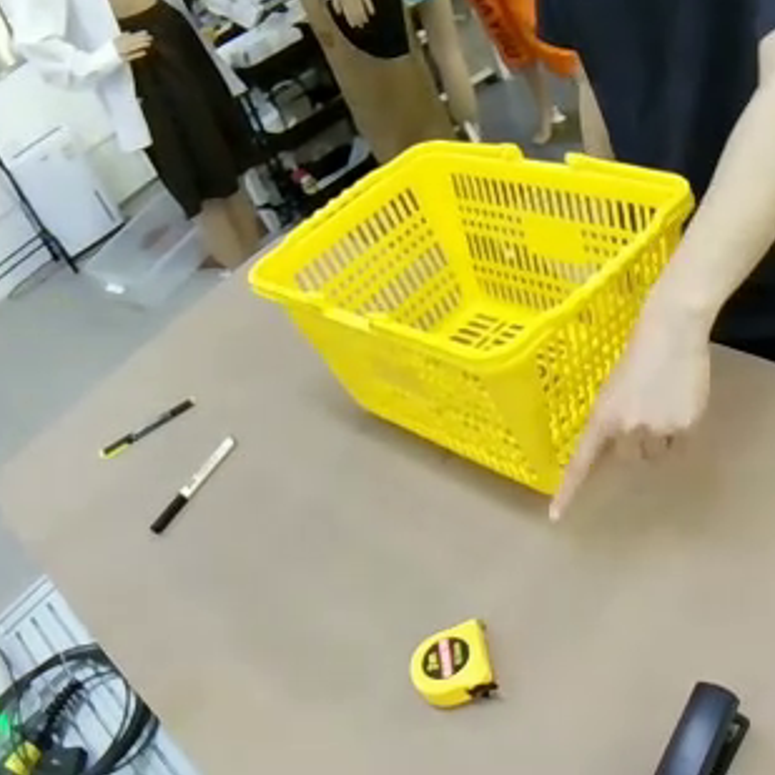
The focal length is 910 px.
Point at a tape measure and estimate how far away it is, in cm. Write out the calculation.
Position in the image: (452, 668)
Opposite edges: (411, 680), (487, 655)
Apparent span = √((487 − 411)² + (680 − 655)²) = 80 px
Physical span ≈ 6.0 cm
Depth = focal length × physical span / apparent span = 910 × 6.0 / 80 = 68.2 cm
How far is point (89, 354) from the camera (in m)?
3.225
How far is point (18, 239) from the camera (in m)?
3.999
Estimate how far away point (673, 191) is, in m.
0.681
